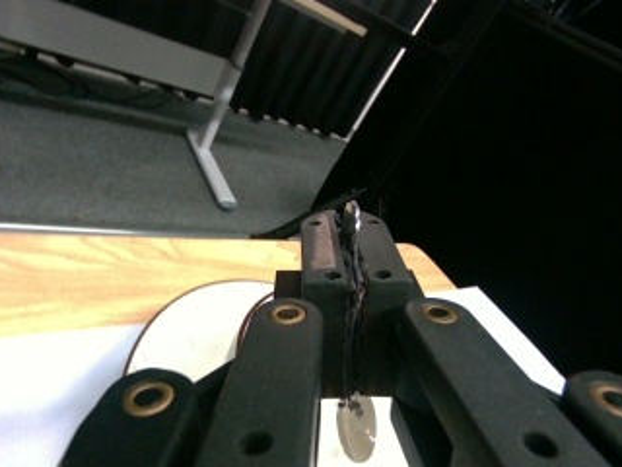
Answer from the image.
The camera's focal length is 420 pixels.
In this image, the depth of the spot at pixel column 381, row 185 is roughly 1.44 metres.
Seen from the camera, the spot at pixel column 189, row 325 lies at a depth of 0.23 metres.
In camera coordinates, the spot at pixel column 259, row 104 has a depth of 2.28 metres.
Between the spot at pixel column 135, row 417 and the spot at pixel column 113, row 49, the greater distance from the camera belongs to the spot at pixel column 113, row 49.
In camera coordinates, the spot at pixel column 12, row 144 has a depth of 1.25 metres.
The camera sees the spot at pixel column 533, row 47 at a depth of 1.17 metres.
